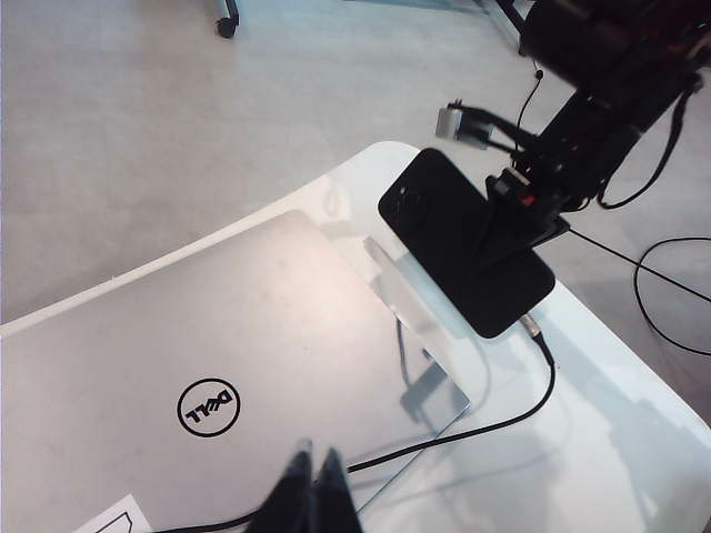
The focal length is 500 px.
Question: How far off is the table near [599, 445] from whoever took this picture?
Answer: Approximately 0.42 m.

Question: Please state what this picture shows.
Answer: The picture shows a silver Dell laptop on a white table, with a black robotic gripper at a black phone near a cable.

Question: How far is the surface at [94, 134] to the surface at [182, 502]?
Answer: Around 1.31 m.

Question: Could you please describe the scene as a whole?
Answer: A closed silver laptop bearing a Dell logo rests on a white table with a rounded corner. Beside it, a black robotic gripper is at a black phone, and a black cable runs across the laptop towards the phone. A grey floor with further dark cables is visible beyond the table.

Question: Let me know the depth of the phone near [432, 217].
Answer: Estimated at 0.44 m.

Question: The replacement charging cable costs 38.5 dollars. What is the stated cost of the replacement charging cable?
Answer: 38.5 dollars

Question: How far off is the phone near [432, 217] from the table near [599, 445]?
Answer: About 0.24 m.

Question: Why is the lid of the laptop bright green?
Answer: The lid is silver-grey, not green.

